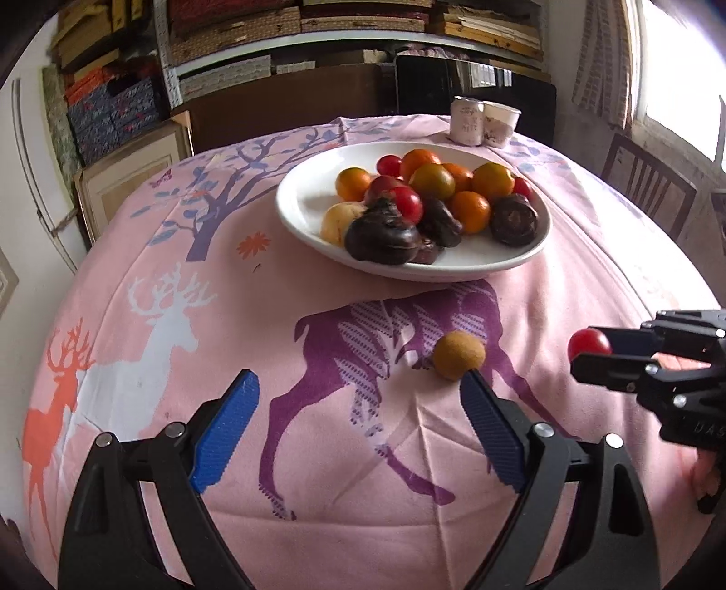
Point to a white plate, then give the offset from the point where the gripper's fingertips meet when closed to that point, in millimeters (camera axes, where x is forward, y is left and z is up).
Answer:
(299, 199), offset (114, 55, 127)

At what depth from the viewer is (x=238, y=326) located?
0.576 ft

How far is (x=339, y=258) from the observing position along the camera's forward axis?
0.554 feet

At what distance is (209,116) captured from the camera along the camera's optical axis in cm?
82.5

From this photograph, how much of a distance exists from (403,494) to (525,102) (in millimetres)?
1588

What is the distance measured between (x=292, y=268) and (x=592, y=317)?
24.3cm

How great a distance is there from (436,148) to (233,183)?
0.916 feet

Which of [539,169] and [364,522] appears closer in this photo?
[364,522]

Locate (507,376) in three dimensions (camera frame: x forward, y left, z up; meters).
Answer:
(0.142, -0.087, -0.045)

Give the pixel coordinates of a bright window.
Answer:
(676, 68)

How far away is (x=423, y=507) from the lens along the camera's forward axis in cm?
10.0

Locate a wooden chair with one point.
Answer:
[644,181]

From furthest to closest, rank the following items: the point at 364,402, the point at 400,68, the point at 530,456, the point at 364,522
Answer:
1. the point at 400,68
2. the point at 364,402
3. the point at 364,522
4. the point at 530,456

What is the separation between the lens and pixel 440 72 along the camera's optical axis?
0.84m

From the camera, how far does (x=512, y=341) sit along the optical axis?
15.8cm

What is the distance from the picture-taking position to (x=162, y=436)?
0.204ft

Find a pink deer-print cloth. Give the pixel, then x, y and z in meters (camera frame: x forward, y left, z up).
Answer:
(135, 363), at (0.151, 0.162, -0.047)

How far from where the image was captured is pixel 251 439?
0.12 meters

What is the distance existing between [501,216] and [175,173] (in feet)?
1.84

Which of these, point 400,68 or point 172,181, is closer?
point 172,181

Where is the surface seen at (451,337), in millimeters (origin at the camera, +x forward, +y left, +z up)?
(139, -48, -20)

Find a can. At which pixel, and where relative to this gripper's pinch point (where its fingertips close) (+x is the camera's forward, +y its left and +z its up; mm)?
[467, 120], offset (257, -189, 345)

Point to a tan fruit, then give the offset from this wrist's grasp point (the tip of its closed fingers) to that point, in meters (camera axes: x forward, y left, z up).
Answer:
(458, 354), offset (0.002, -0.051, 0.007)
